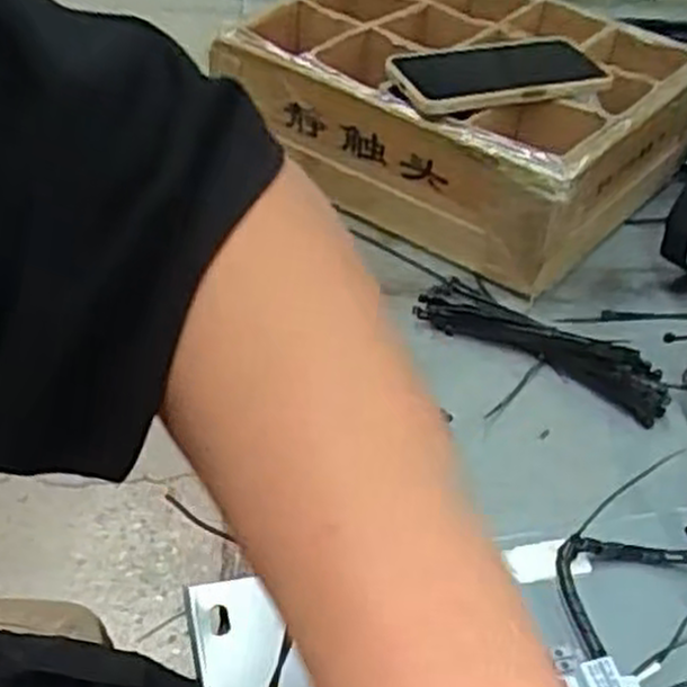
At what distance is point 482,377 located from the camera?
0.614 m

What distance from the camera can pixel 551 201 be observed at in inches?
24.86

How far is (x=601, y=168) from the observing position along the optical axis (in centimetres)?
67.1

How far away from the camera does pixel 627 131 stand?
683 millimetres

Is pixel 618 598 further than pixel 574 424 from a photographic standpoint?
No

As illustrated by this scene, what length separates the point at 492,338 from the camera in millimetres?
639

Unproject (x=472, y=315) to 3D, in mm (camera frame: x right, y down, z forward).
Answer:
(95, -17, 644)

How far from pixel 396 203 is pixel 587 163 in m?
0.150

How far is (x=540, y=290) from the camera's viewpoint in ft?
2.240

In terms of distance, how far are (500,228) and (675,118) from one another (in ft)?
0.672

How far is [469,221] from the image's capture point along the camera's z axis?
690mm

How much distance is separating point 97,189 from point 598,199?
1.796ft

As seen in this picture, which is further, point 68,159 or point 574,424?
point 574,424

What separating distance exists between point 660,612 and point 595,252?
1.109ft

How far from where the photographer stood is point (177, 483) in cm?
131.4

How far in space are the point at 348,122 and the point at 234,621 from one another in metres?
0.413

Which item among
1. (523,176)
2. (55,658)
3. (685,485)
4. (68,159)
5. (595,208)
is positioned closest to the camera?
(68,159)

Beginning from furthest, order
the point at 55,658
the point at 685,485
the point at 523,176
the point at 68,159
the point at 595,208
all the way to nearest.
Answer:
the point at 595,208
the point at 523,176
the point at 685,485
the point at 55,658
the point at 68,159

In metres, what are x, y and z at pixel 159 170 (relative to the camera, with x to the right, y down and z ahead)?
(-0.047, -0.043, 0.239)

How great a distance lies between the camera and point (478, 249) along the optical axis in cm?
69.4

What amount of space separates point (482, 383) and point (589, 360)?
7.7 centimetres

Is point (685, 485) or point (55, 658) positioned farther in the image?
point (685, 485)

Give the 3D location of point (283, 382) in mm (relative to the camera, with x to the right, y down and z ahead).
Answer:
(-15, 11, 232)
